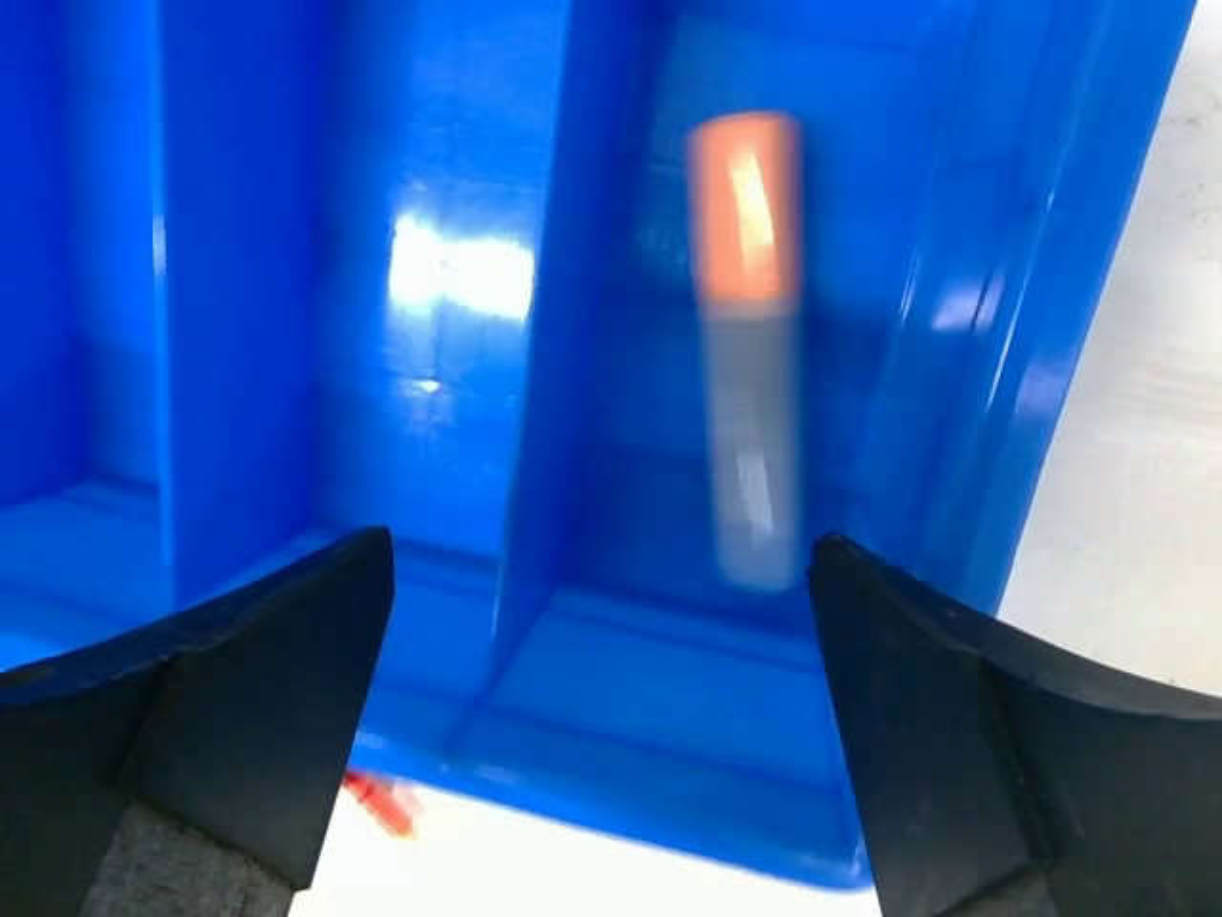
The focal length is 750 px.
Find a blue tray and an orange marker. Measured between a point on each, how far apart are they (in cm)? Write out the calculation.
Blue tray: pixel (346, 268), depth ≈ 20.8 cm
Orange marker: pixel (745, 190), depth ≈ 17.2 cm
Difference across the image ≈ 10.6 cm
Depth difference = 20.8 - 17.2 = 3.6 cm
Distance = √(difference across the image² + depth difference²) = √(10.6² + 3.6²) = 11.2 cm
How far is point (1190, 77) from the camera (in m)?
0.168
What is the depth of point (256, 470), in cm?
20.0
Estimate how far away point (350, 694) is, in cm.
12.8
